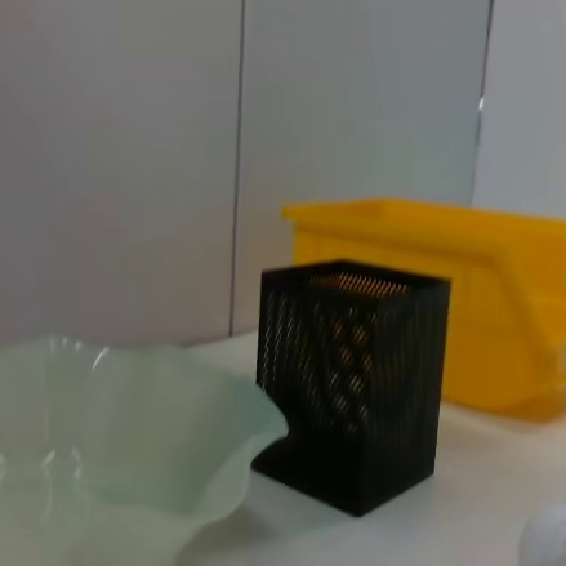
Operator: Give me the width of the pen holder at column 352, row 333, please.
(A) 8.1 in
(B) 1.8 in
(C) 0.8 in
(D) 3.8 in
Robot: D
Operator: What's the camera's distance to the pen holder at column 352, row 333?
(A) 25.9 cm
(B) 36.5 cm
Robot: B
